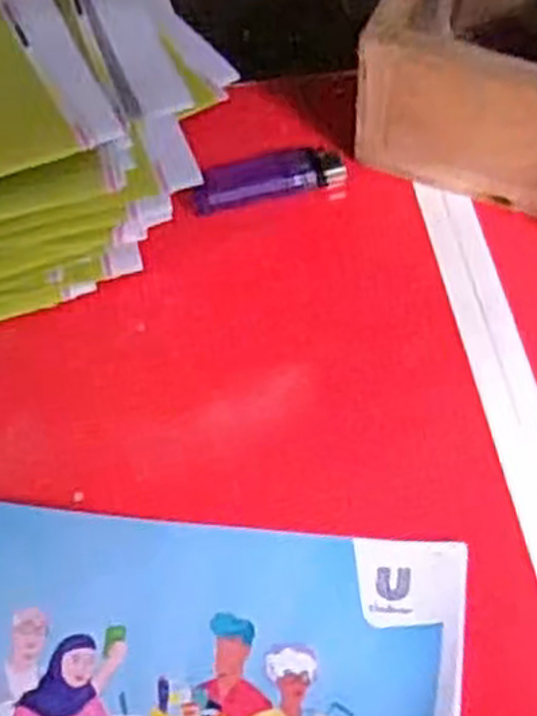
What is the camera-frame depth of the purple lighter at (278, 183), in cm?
50.2
